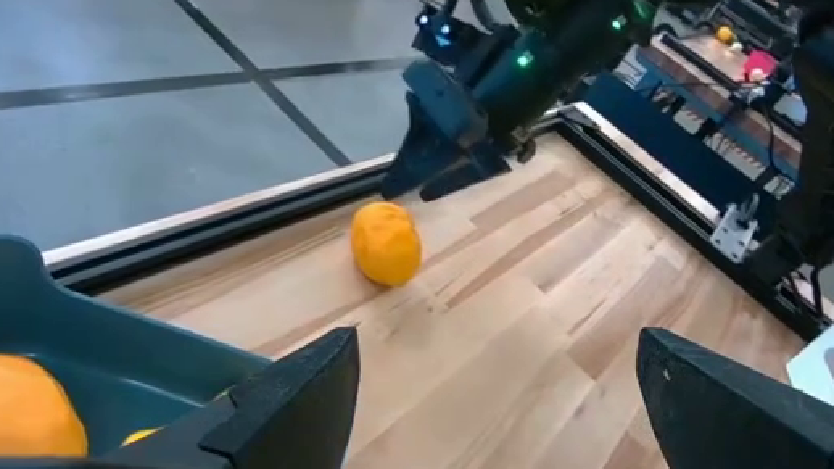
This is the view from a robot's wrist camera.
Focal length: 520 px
What width must the gripper clear to close on the orange-yellow round fruit near [383, 236]?
a: 5 cm
b: 1 cm
c: 2 cm
d: 3 cm
=> a
Say the depth of the orange-yellow round fruit near [383, 236].
a: 24 cm
b: 14 cm
c: 41 cm
=> c
